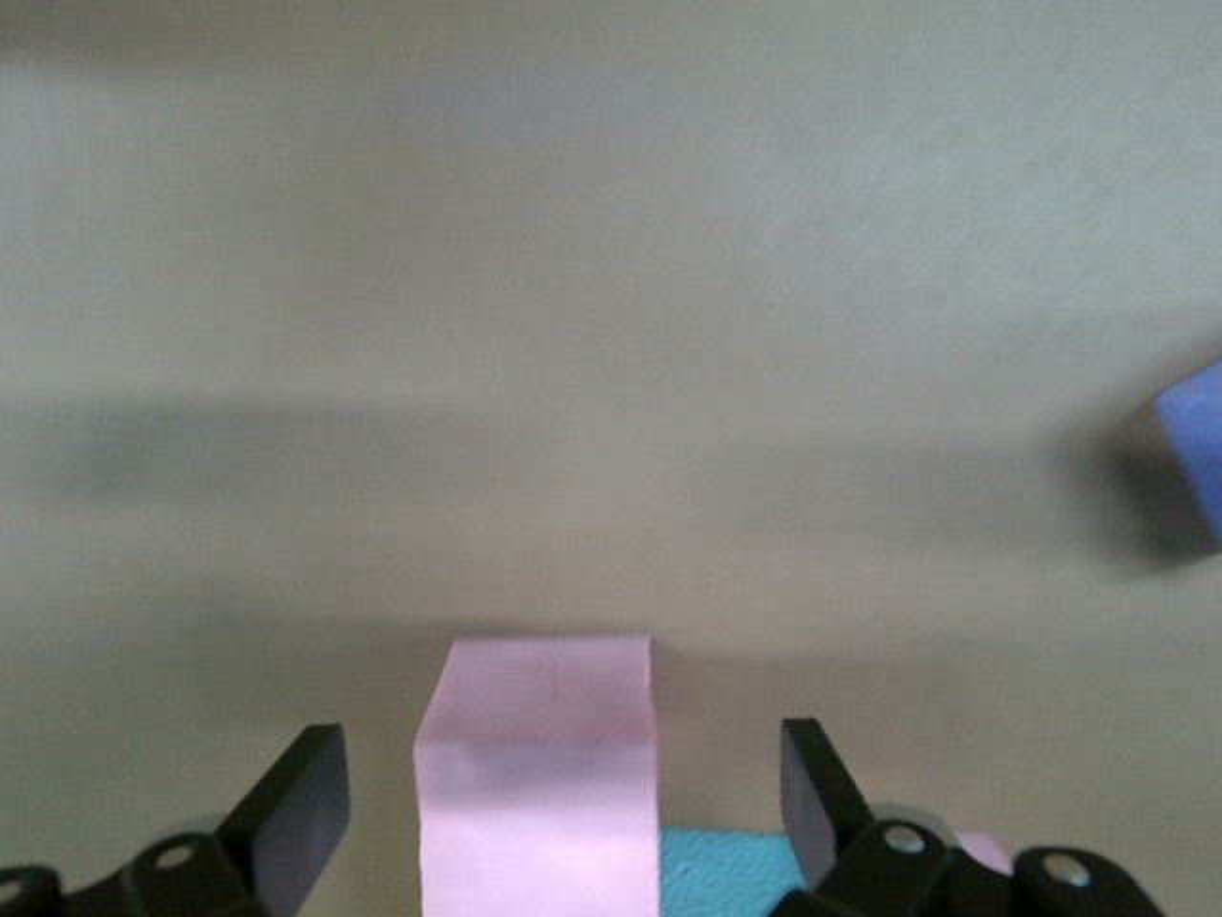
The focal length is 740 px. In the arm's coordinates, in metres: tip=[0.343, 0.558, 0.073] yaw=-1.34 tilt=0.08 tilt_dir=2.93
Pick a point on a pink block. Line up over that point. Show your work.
Pink block: pixel (537, 740)
Going straight down, the gripper lands at: (588, 601)
Offset right in the image ≈ -0.010 m
Offset up in the image ≈ -0.014 m
Image right, in the arm's axes = (cos(yaw), sin(yaw)) = (cos(-1.34), sin(-1.34)) = (0.229, -0.973)
Image up, in the arm's axes = (-sin(yaw), cos(yaw)) = (0.973, 0.229)
Move = offset right × image right + offset up × image up = -0.010 × (0.229, -0.973) + (-0.014) × (0.973, 0.229) = (-0.016, 0.007) m
Goal = tip + move = (0.343, 0.558) + (-0.016, 0.007) = (0.327, 0.565) m
Distance to move = √((-0.016)² + 0.007²) = 0.017 m
Lined up to begin with (within 0.02 m)? 0.017 < 0.02, so yes
